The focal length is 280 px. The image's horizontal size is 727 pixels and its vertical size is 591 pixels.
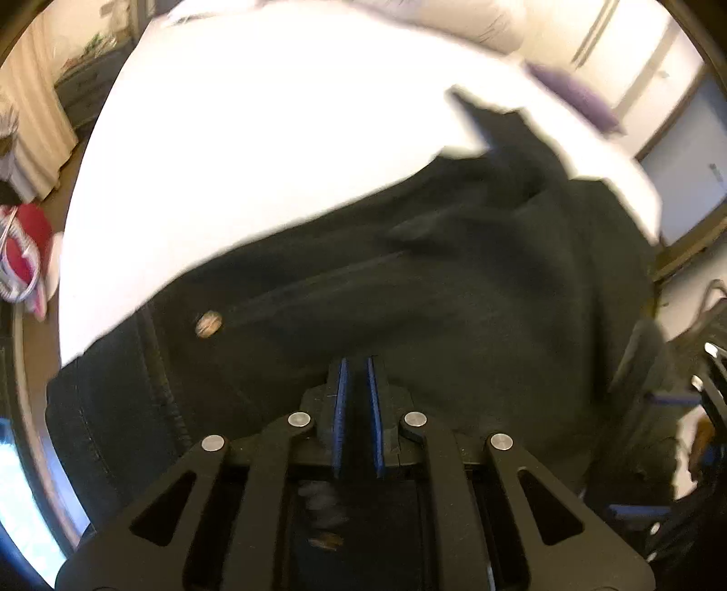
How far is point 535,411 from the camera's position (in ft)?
0.37

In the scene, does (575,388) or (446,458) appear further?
(575,388)

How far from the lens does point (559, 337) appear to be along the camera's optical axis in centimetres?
13.0

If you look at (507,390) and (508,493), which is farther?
(507,390)

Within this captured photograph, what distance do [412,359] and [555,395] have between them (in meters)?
0.09

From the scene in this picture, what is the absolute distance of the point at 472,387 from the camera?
116mm

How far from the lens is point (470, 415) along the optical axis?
11.1 cm

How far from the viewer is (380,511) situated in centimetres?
8.6

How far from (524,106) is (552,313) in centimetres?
59.7

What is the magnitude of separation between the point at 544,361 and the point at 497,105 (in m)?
0.50

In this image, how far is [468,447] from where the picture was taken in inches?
2.55

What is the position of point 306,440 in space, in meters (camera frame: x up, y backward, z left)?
(-0.041, -0.069, 0.015)

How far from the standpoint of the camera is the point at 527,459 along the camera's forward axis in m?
0.05

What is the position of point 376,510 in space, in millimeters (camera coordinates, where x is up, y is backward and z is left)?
(-86, -86, -7)

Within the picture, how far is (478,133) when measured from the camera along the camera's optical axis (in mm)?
310

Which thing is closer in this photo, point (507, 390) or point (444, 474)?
point (444, 474)

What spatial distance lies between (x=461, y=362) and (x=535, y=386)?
47 millimetres

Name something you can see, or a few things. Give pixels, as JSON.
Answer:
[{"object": "black jeans", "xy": [409, 291]}]
